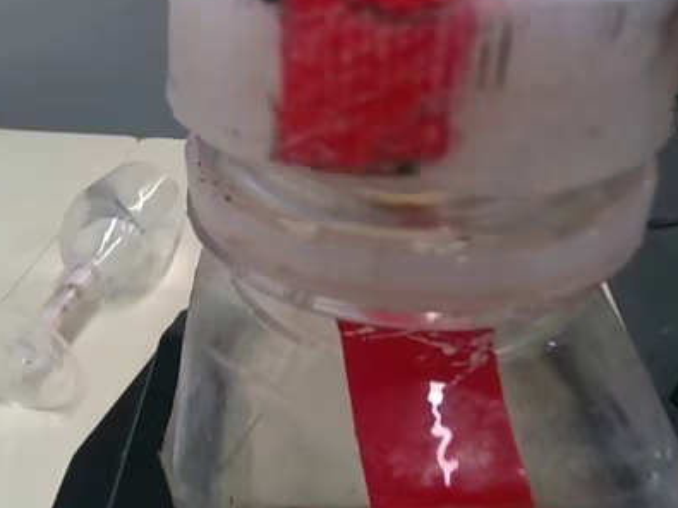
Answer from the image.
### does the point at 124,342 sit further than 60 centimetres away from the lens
no

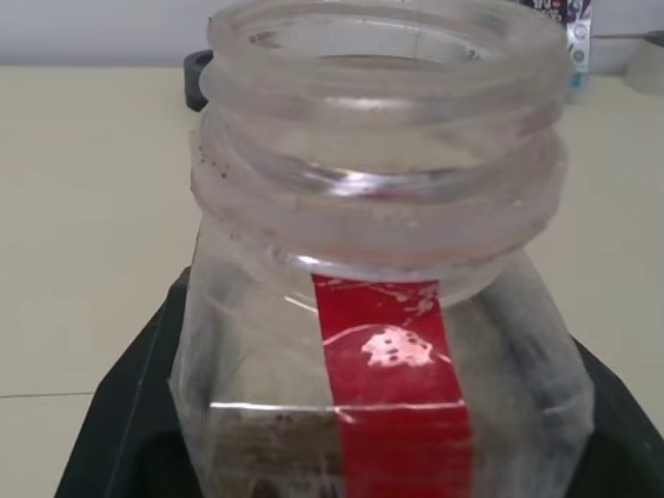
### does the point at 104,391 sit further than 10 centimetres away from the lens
no

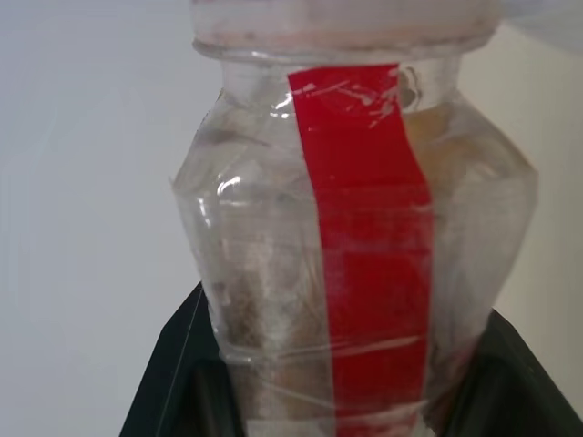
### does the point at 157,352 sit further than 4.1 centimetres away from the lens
yes

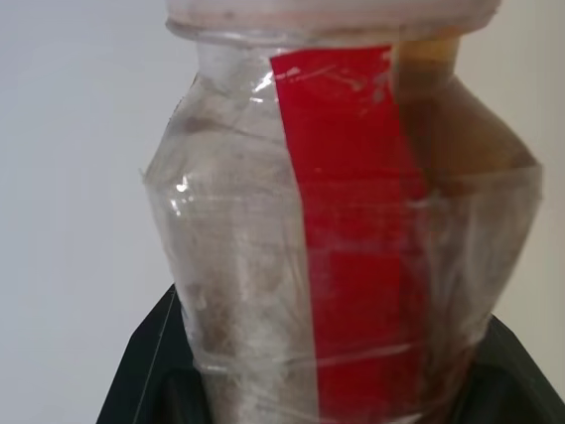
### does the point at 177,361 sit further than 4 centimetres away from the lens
yes

